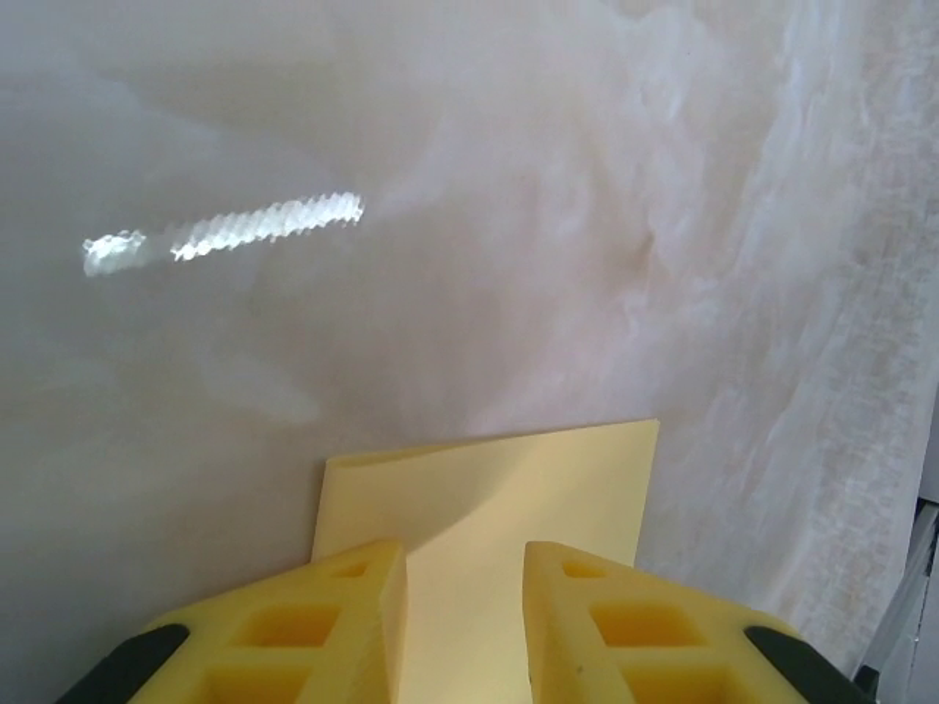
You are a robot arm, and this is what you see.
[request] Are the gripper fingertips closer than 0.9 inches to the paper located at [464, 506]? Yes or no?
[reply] Yes.
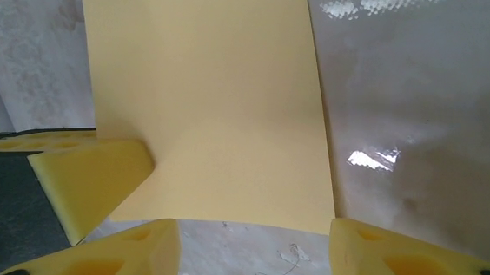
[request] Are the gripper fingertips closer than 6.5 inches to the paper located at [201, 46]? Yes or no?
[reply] Yes.
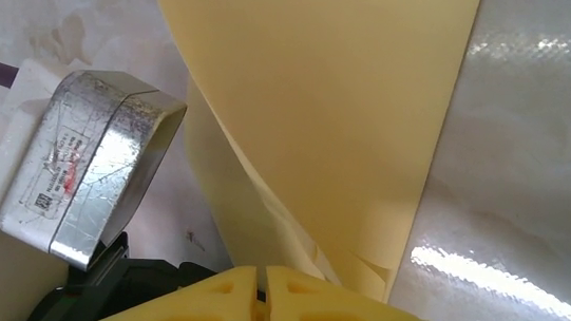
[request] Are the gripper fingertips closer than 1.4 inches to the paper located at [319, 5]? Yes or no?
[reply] No.
